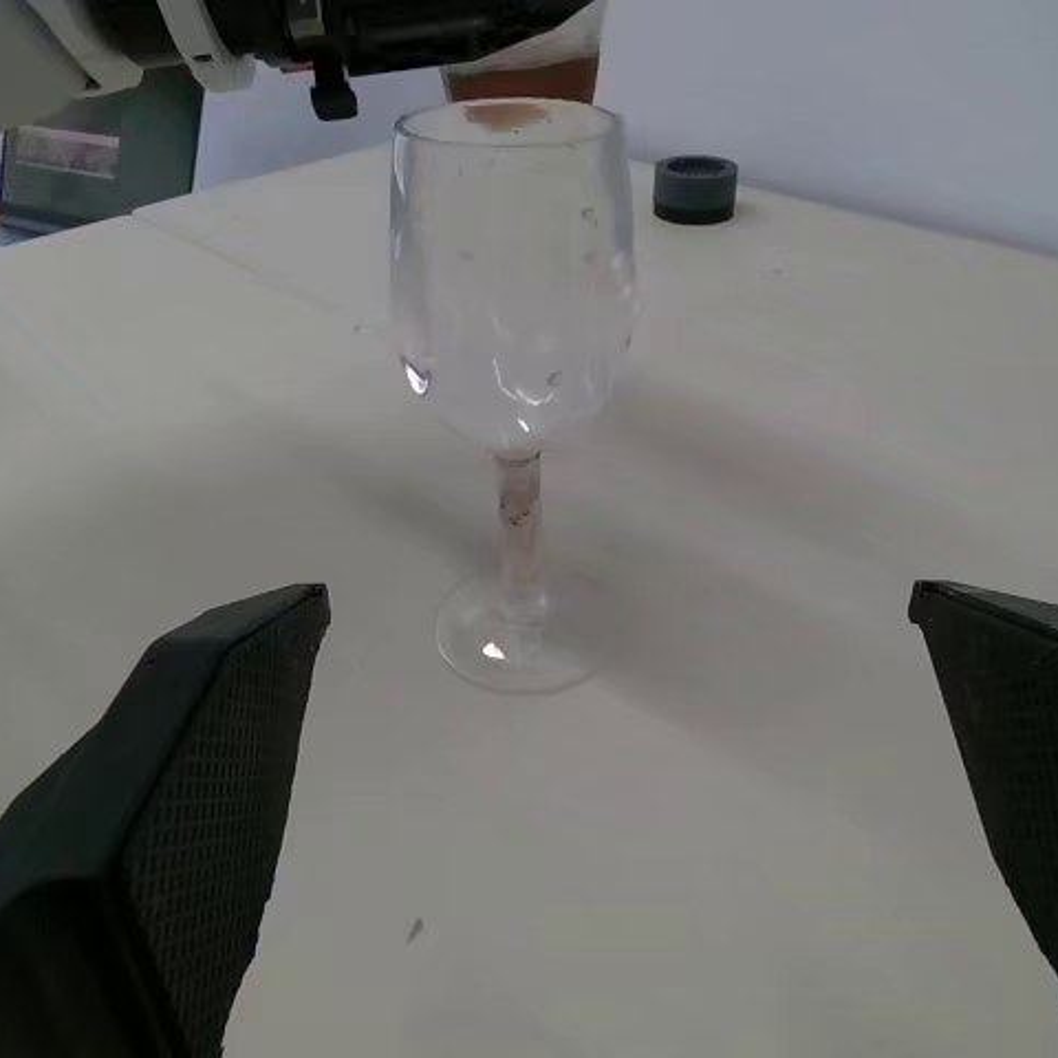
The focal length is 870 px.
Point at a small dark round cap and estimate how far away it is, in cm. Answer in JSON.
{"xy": [697, 190], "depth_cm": 63.1}
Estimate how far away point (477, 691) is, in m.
0.291
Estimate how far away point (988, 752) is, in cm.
8.8
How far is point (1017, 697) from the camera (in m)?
0.082
